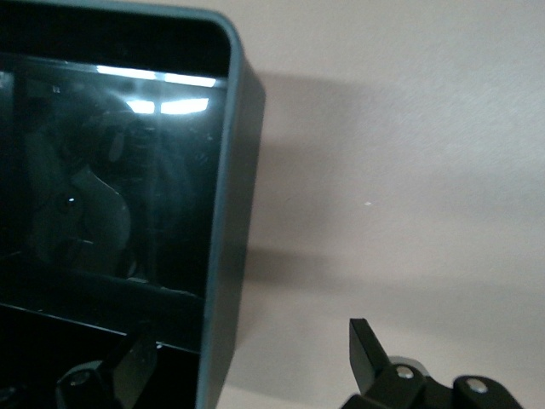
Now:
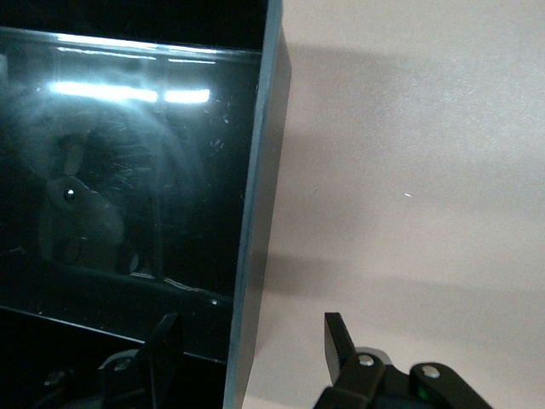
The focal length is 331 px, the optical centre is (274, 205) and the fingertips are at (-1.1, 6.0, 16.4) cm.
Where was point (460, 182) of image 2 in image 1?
[413, 192]
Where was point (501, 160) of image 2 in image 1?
[447, 174]
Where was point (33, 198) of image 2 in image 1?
[36, 204]
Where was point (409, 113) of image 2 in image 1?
[367, 133]
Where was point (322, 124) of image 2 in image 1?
[293, 141]
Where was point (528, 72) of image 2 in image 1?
[465, 99]
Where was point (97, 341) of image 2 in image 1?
[92, 335]
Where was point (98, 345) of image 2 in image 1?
[92, 338]
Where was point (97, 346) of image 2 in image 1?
[91, 339]
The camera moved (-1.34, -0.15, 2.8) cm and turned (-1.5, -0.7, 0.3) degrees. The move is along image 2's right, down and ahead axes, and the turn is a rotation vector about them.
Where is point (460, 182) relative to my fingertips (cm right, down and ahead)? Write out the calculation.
Match in image 1: (413, 192)
Lens distortion: small
With the camera's turn undone = (413, 192) rotated by (1.5, 0.7, -0.3) degrees = (418, 182)
Parallax in x = 418 − 460 = -42 px
Pixels from centre = 418 − 274 = 144 px
Depth = (focal length × move right − pixels from centre × move ahead) ÷ parallax = (331 × (-1.34) − 144 × 2.8) ÷ (-42) = (-443.54 − 403.2) ÷ (-42) = -846.74 ÷ (-42) = 20.2 cm
Right of the camera = (x − centre x) × depth ÷ focal length = (460 − 274) × 20.2 ÷ 331 = 11.4 cm
Down from the camera = (y − centre y) × depth ÷ focal length = (182 − 205) × 20.2 ÷ 331 = -1.4 cm
From the fingertips = (right, down, depth) − fingertips = (11.4, -1.4, 20.2) − (-1.1, 6.0, 16.4) = (12.5, -7.4, 3.8) cm
Would the fingertips close on that exact spot? no
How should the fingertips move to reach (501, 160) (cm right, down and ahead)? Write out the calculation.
Match in image 1: (447, 174)
Lens distortion: small
With the camera's turn undone = (447, 174) rotated by (1.5, 0.7, -0.3) degrees = (452, 164)
Parallax in x = 452 − 501 = -49 px
Pixels from centre = 452 − 274 = 178 px
Depth = (focal length × move right − pixels from centre × move ahead) ÷ parallax = (331 × (-1.34) − 178 × 2.8) ÷ (-49) = (-443.54 − 498.4) ÷ (-49) = -941.94 ÷ (-49) = 19.2 cm
Right of the camera ≈ 13.4 cm
Down from the camera ≈ -2.7 cm
From the fingertips = (right, down, depth) − fingertips = (13.4, -2.7, 19.2) − (-1.1, 6.0, 16.4) = (14.5, -8.7, 2.8) cm
Would the fingertips close on that exact spot? no
